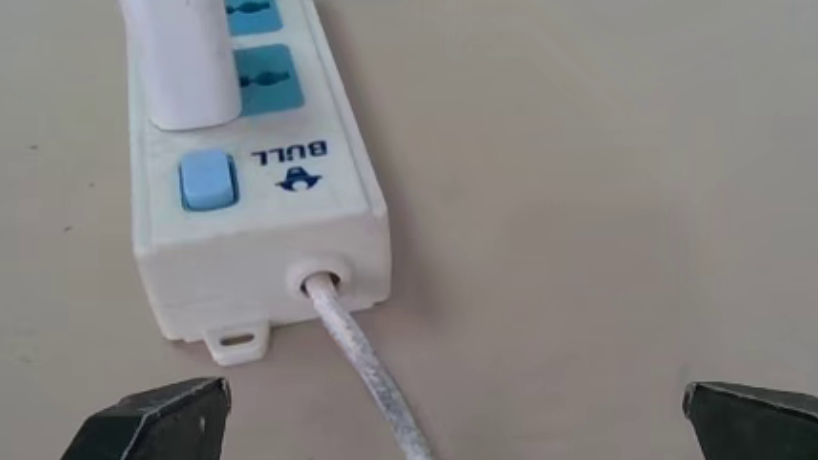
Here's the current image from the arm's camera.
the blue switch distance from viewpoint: 17 centimetres
